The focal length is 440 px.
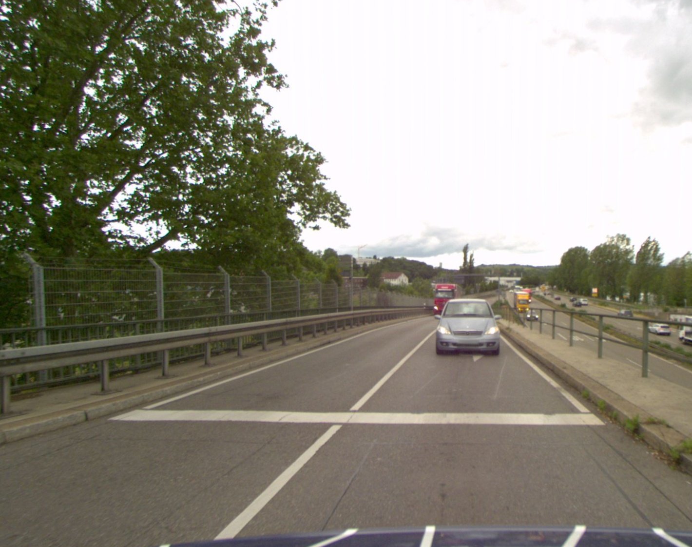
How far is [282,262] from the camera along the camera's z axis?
68.9 feet

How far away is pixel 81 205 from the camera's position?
12082 mm

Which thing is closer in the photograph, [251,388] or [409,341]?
[251,388]

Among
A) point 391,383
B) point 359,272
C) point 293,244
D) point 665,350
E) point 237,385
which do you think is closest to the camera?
point 391,383

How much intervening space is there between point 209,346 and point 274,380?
1.48 metres

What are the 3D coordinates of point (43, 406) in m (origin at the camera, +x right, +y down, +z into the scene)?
(-4.31, 1.99, 7.35)

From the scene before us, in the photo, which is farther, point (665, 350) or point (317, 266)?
point (665, 350)

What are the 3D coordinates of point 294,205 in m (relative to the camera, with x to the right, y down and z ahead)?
(-2.07, -2.96, 20.96)

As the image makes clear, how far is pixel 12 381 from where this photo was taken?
6.16 meters

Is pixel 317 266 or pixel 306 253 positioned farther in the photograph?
pixel 317 266

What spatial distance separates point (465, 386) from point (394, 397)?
4.59ft

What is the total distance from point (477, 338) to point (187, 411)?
7508 millimetres

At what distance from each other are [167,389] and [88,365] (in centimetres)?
150

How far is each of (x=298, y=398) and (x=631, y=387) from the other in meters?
5.51

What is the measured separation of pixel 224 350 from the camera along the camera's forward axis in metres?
12.0

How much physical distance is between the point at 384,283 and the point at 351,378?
3722 centimetres

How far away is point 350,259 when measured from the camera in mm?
23677

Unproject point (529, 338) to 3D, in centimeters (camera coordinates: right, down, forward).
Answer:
(647, 226, 1451)

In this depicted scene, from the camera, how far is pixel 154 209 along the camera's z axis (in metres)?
13.2

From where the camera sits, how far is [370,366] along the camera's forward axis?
1089cm

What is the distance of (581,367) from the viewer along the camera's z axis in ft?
27.1

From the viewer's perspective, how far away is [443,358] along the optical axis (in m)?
11.7

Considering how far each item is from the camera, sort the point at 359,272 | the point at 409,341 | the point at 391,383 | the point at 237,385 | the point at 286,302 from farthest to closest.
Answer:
the point at 359,272 → the point at 286,302 → the point at 409,341 → the point at 237,385 → the point at 391,383
